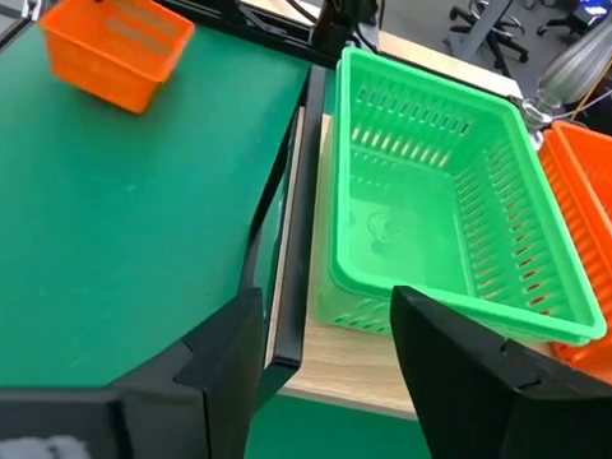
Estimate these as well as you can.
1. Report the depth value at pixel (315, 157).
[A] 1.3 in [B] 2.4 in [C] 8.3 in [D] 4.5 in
[C] 8.3 in
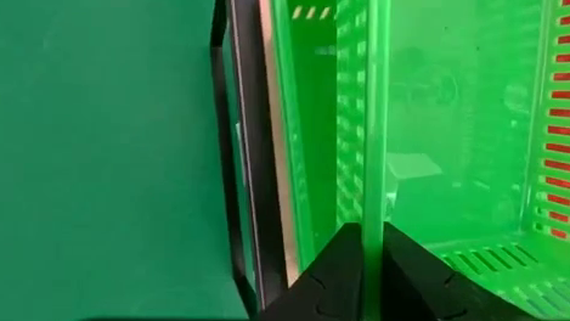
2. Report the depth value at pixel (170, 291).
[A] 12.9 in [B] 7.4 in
[A] 12.9 in
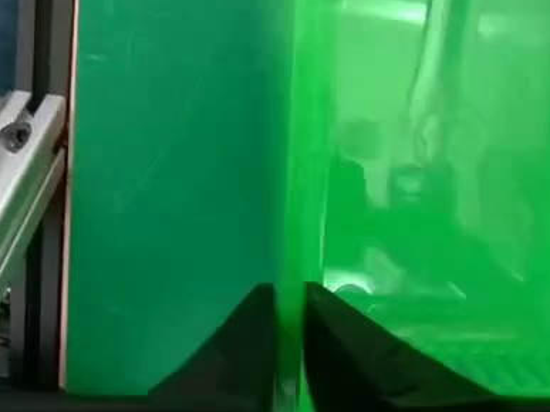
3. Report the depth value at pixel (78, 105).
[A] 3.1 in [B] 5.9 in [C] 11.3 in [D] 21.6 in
[B] 5.9 in
